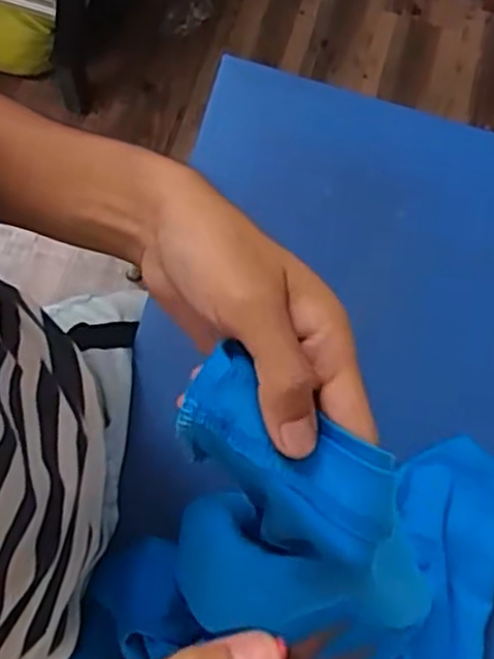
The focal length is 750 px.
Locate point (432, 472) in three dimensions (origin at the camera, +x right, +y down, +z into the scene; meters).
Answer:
(0.166, 0.124, 0.719)

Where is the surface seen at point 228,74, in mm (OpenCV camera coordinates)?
(-20, -280, 786)

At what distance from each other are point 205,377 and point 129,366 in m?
0.428

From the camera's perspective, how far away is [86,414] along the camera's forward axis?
20.91 inches

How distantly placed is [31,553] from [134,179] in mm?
228

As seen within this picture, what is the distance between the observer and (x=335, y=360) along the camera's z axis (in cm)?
28.4

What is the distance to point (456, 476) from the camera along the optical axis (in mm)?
716

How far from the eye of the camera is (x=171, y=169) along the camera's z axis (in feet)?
1.057

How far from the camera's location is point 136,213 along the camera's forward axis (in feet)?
1.068

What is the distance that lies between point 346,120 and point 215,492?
416 millimetres

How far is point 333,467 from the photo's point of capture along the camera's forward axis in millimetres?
285

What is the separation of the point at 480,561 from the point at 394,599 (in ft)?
0.361

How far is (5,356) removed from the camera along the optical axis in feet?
1.387

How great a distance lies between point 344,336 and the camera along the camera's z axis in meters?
0.283

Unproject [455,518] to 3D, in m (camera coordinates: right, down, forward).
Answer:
(0.181, 0.160, 0.703)

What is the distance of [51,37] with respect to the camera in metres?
1.496
